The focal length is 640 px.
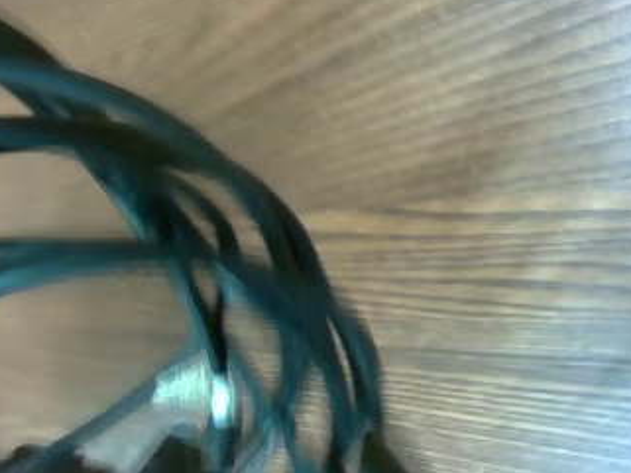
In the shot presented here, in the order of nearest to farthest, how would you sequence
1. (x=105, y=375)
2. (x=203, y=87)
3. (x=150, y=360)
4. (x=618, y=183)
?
(x=618, y=183), (x=203, y=87), (x=150, y=360), (x=105, y=375)

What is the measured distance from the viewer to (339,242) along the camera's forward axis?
340 mm

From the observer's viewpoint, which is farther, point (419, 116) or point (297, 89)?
point (297, 89)

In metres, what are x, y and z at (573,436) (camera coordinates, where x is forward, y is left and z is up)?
(0.284, -0.113, -0.088)

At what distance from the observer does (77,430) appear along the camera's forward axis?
20.27 inches

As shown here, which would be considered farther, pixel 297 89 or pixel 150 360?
pixel 150 360

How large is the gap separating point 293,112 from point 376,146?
0.176 feet

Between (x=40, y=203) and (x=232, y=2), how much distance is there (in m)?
0.246

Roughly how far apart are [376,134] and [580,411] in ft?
0.513

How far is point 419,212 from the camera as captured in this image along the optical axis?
1.017 feet

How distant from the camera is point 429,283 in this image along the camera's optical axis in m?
0.313

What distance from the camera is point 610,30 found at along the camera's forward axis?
0.826 ft

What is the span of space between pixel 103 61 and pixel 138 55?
0.036 m

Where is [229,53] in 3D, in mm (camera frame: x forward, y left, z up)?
(363, 50, 105)

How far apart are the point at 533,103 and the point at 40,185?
38.1cm

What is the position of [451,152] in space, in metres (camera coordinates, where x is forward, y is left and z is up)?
(0.297, -0.062, 0.039)

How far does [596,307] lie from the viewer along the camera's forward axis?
27.1 cm

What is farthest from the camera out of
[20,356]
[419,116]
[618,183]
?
[20,356]

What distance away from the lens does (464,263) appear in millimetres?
301

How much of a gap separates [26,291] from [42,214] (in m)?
0.076

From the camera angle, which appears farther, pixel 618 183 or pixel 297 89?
pixel 297 89

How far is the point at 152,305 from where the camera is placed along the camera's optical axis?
1.427 ft

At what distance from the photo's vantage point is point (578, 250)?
271mm
